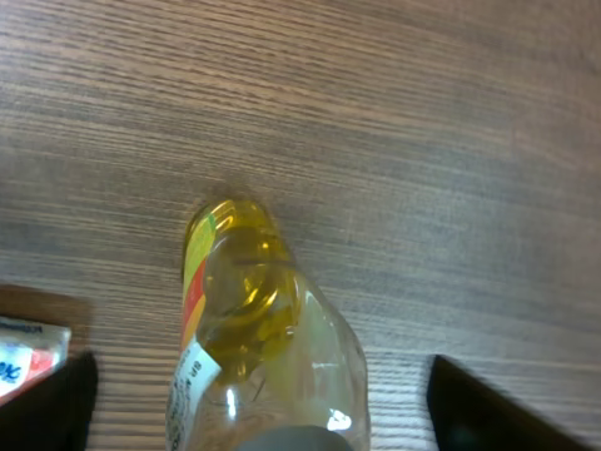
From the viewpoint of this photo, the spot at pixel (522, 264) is 10 in away.
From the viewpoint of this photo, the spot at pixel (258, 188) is 8 in away.
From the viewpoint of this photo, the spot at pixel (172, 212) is 8 in away.
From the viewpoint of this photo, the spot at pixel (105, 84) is 7 in away.
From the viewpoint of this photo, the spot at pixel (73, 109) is 7 in away.
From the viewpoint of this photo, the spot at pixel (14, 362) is 7 in away.
